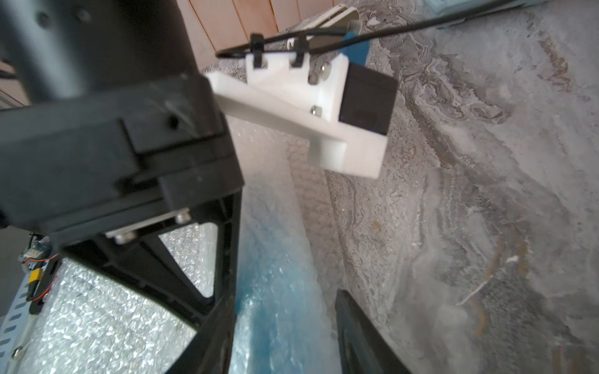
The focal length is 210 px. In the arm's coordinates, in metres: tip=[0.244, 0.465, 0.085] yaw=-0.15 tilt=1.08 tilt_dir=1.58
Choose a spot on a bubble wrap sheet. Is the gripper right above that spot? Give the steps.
Bubble wrap sheet: at (103, 330)
Going straight down, the gripper lands at: (317, 316)
Gap right in the image ≈ -0.202 m
Gap up in the image ≈ -0.009 m
Image right, in the arm's axes = (cos(yaw), sin(yaw)) = (cos(-0.15), sin(-0.15)) = (0.989, -0.149)
Image up, in the arm's axes = (-sin(yaw), cos(yaw)) = (0.149, 0.989)
Move = gap right × image right + gap up × image up = -0.202 × (0.989, -0.149) + (-0.009) × (0.149, 0.989) = (-0.201, 0.021) m
New position = tip + move = (0.244, 0.465) + (-0.201, 0.021) = (0.043, 0.486) m
Length of the move = √((-0.201)² + 0.021²) = 0.202 m
Lined up (within 0.02 m)? 0.202 ≥ 0.02, so no
